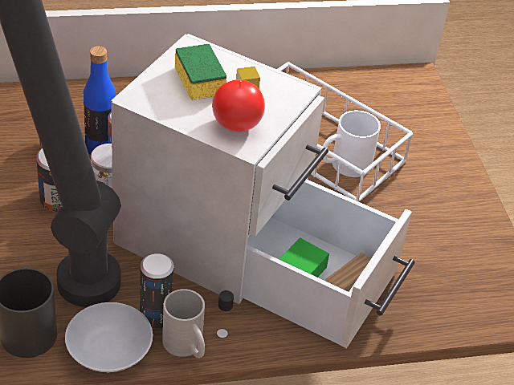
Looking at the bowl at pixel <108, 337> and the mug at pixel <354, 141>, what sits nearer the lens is the bowl.
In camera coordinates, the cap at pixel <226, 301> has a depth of 1.8 m.
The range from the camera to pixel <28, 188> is 2.0 m.
